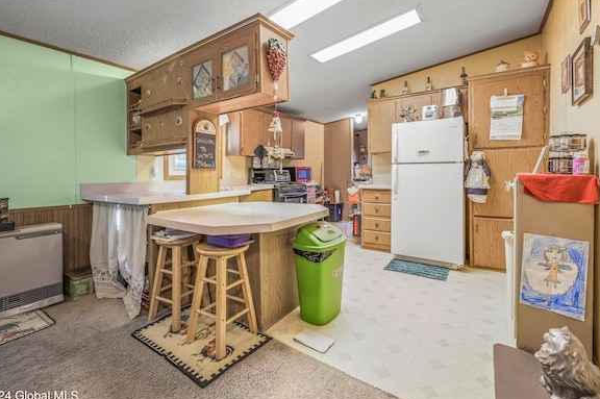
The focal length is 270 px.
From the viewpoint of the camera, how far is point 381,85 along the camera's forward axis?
14.4 ft

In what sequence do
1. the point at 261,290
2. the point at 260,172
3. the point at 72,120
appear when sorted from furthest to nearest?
the point at 260,172 → the point at 72,120 → the point at 261,290

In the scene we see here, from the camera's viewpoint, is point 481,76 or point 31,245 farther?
point 481,76

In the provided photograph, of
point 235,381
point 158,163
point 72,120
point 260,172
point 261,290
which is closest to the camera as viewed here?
point 235,381

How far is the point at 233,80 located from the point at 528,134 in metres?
3.09

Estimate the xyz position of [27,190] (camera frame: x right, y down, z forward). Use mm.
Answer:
(-2575, -92, 2670)

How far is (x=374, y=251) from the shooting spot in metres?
4.00

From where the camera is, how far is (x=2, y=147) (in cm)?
251

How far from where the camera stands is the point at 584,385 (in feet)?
3.54

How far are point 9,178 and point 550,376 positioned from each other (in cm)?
409

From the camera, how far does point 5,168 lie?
8.33 feet

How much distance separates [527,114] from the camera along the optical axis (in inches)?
113

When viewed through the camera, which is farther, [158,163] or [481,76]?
[158,163]

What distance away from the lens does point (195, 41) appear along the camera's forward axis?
8.94ft

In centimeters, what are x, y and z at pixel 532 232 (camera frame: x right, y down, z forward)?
(137, 19, 157)

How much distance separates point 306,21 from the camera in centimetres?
260

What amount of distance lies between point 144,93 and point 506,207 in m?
4.20

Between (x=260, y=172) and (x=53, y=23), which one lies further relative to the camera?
(x=260, y=172)

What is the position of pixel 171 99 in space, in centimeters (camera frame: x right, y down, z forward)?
(-122, -96, 263)

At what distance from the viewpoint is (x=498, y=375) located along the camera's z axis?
1.42 m

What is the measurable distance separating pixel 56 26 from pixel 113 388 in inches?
114

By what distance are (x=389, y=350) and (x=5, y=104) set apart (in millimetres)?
3767

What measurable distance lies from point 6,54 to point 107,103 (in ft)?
2.66
